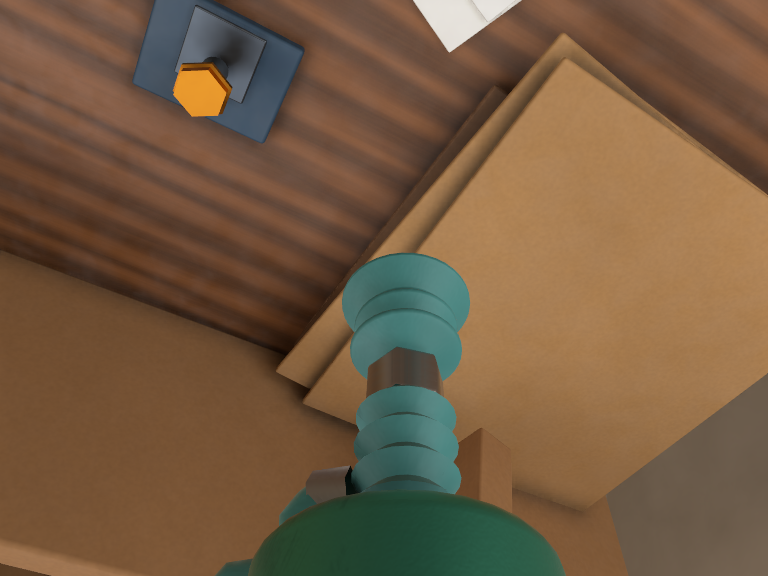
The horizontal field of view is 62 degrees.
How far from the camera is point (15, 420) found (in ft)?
2.082

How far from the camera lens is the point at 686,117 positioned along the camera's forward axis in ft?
2.146

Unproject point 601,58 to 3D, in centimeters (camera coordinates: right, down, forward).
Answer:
(21.1, -22.2, 61.8)

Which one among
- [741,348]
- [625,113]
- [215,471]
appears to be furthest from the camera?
[741,348]

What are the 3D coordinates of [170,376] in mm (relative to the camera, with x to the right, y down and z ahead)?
(-254, 105, 760)

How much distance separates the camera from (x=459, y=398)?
79.6 cm

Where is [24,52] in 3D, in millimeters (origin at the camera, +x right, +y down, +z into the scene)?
(-353, -231, 626)

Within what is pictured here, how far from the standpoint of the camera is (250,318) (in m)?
0.839

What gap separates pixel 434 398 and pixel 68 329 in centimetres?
74.1

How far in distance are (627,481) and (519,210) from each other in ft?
5.521

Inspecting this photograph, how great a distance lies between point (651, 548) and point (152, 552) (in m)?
1.665

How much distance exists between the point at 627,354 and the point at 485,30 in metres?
0.403

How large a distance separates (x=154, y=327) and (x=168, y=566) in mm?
301

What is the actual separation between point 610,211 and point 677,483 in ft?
4.951

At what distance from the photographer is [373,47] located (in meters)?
0.616

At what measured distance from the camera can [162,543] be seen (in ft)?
2.029

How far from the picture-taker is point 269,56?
1.997 ft

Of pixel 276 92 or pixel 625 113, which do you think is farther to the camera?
pixel 276 92

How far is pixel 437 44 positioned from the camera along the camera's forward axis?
0.613 metres

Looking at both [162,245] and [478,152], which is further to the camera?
[162,245]

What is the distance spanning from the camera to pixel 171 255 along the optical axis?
777 mm

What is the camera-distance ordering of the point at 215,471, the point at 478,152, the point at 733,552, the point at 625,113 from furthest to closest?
the point at 733,552 → the point at 215,471 → the point at 478,152 → the point at 625,113

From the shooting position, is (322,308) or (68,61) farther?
(322,308)
